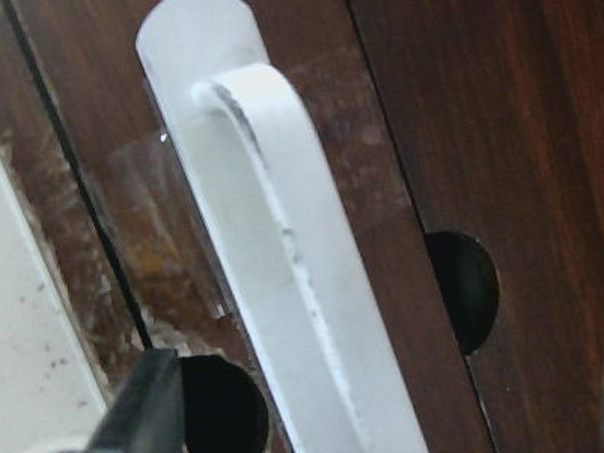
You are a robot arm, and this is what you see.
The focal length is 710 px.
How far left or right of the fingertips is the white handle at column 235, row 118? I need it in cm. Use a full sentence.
The left-right offset of the white handle at column 235, row 118 with respect to the end effector is 3.3 centimetres to the left.
